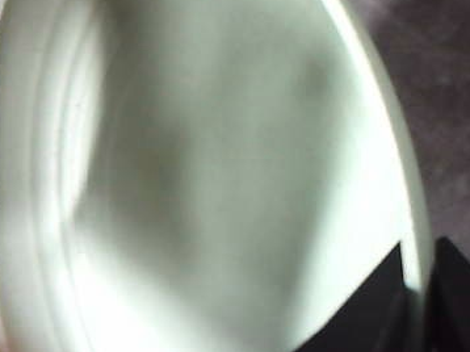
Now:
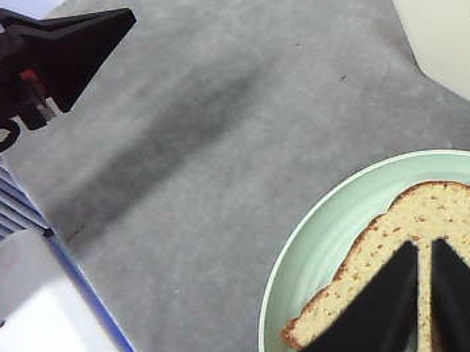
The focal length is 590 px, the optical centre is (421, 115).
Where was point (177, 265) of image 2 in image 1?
hidden
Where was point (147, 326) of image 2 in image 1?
hidden
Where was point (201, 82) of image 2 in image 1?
out of view
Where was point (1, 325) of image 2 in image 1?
out of view
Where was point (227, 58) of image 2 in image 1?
out of view
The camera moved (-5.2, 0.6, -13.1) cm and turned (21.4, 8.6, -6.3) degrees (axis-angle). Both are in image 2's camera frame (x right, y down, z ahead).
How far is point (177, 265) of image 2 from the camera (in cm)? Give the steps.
In image 1: hidden, so can't triangulate
Depth ≈ 43.4 cm
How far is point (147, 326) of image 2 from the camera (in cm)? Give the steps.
In image 1: hidden, so can't triangulate
Depth ≈ 41.0 cm
